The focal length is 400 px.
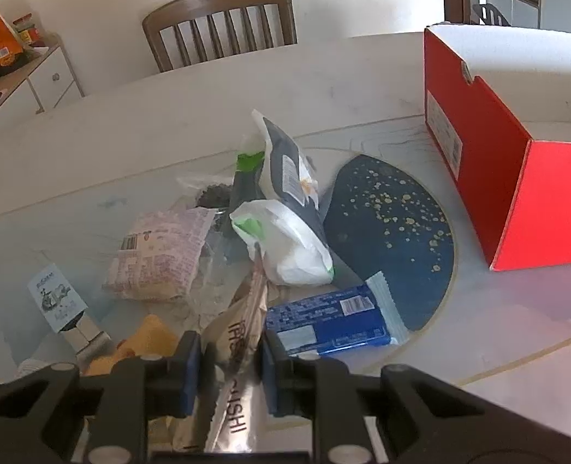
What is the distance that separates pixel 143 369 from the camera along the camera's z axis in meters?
0.086

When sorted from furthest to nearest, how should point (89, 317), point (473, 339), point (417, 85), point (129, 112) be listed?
point (129, 112), point (417, 85), point (89, 317), point (473, 339)

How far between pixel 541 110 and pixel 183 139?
418 millimetres

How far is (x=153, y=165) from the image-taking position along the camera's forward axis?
42.3 centimetres

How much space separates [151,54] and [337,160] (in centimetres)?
106.5

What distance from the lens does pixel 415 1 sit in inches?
46.34

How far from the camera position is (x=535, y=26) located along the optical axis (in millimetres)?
2047

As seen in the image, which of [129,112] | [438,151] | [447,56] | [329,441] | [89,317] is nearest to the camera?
[329,441]

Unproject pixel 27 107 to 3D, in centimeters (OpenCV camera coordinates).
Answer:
(-63.3, -32.0, 83.4)

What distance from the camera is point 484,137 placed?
25.4 centimetres

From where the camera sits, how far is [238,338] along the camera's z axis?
123 mm

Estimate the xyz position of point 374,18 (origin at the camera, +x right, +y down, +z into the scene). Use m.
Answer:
(0.317, -0.708, 1.211)

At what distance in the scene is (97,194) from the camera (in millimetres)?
402

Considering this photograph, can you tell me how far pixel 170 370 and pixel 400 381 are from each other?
0.057 metres

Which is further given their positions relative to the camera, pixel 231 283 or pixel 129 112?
pixel 129 112

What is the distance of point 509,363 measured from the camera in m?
0.214

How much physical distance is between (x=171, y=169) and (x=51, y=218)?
14.2cm

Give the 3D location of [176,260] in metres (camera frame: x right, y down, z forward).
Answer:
(-0.071, 0.019, 0.258)

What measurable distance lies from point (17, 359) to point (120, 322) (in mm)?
96

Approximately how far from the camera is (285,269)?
25.8 centimetres

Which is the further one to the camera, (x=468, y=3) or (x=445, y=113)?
(x=468, y=3)

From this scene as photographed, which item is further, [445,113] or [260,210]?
[445,113]

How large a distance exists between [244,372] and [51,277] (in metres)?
0.229
